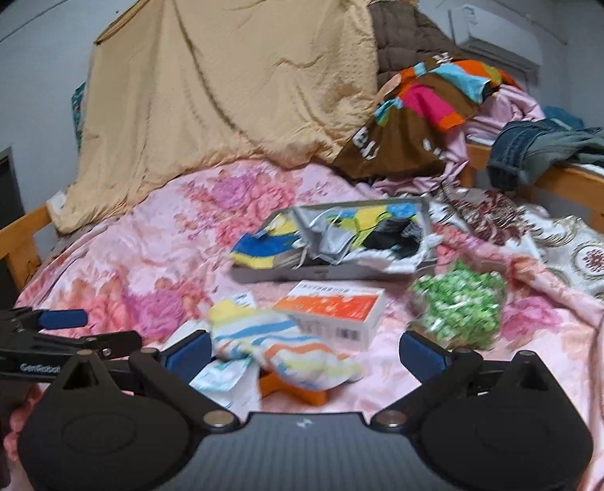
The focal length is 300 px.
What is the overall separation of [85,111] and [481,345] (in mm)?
1482

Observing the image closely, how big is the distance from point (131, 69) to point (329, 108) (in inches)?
34.25

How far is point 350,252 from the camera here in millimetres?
467

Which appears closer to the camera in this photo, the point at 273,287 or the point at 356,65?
the point at 273,287

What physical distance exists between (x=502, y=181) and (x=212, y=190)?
714mm

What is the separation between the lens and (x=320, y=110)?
95.9cm

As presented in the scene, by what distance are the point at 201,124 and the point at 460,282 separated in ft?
2.977

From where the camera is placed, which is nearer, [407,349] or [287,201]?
[407,349]

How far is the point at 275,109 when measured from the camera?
3.192 ft

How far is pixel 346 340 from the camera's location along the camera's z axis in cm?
33.5

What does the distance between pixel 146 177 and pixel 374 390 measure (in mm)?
872

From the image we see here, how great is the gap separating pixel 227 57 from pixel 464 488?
4.105 feet

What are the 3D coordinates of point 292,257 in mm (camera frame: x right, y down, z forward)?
(-16, 19, 470)

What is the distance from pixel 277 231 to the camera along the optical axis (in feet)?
2.232

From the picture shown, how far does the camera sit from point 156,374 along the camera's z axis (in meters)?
0.070

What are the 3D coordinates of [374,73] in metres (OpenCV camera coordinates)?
(0.226, -0.549, 0.803)

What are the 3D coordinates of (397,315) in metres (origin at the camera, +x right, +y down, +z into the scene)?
(0.132, 0.096, 0.382)

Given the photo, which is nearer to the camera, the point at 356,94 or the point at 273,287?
the point at 273,287

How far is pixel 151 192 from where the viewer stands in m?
0.810

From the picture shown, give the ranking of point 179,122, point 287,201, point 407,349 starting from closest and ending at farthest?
point 407,349 < point 287,201 < point 179,122

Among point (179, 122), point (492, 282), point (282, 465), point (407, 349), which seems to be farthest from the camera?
point (179, 122)

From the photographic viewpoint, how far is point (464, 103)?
23.02 inches

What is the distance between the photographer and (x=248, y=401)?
23.6 cm
